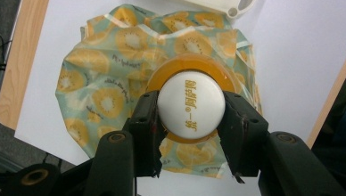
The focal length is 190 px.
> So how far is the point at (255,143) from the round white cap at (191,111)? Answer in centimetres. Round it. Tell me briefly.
Looks like 3cm.
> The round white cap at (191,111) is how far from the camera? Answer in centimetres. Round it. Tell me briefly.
Depth: 9cm.
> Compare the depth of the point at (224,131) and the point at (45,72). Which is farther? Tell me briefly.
The farther one is the point at (45,72).
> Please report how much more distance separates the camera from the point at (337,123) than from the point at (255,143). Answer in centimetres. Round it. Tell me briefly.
Just about 30cm.
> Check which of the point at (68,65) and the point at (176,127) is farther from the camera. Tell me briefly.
The point at (68,65), by depth.
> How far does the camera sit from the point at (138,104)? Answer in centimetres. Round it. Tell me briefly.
Roughly 9cm from the viewpoint.
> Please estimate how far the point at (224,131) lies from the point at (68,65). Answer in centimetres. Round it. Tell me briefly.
I'd say 22cm.
